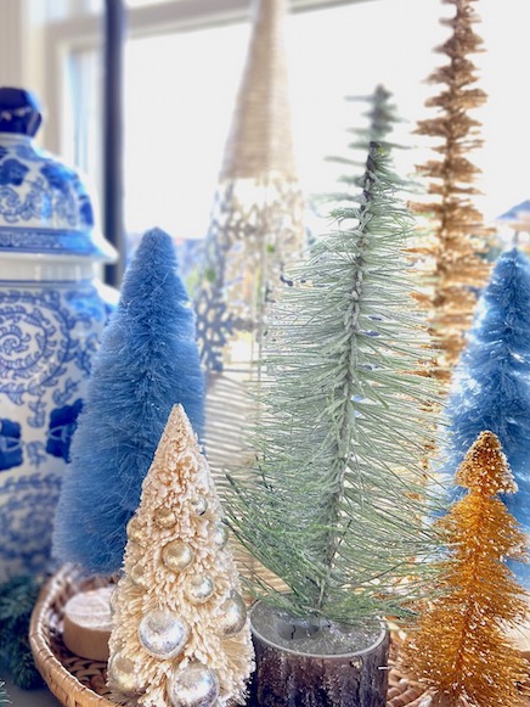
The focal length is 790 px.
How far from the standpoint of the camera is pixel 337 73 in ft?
2.97

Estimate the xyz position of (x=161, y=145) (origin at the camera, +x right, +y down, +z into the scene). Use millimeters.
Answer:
(-149, -298, 1123)

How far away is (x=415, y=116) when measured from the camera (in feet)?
2.64

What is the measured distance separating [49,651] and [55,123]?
3.07 feet

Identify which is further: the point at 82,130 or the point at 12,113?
the point at 82,130

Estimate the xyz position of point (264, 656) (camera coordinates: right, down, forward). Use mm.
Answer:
(-1, 172, 446)

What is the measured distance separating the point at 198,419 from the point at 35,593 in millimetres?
204

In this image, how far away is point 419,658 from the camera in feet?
1.51

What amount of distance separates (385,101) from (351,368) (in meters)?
0.17

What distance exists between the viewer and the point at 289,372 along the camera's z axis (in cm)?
45

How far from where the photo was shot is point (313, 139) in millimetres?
925

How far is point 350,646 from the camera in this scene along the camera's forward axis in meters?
0.44

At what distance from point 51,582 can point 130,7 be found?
847mm

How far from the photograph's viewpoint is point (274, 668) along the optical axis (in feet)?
1.44

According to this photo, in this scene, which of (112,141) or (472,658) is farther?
(112,141)

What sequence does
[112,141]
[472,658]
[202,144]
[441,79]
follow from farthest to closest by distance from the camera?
1. [202,144]
2. [112,141]
3. [441,79]
4. [472,658]

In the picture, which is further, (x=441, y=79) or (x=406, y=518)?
(x=441, y=79)

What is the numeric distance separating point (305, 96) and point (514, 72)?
289 mm

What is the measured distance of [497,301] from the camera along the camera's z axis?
0.53 meters

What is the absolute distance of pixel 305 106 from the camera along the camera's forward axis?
0.94 m

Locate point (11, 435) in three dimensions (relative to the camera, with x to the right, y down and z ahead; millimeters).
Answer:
(-195, 62, 595)

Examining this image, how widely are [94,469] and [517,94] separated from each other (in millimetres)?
499

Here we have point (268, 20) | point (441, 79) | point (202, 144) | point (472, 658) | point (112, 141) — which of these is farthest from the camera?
point (202, 144)
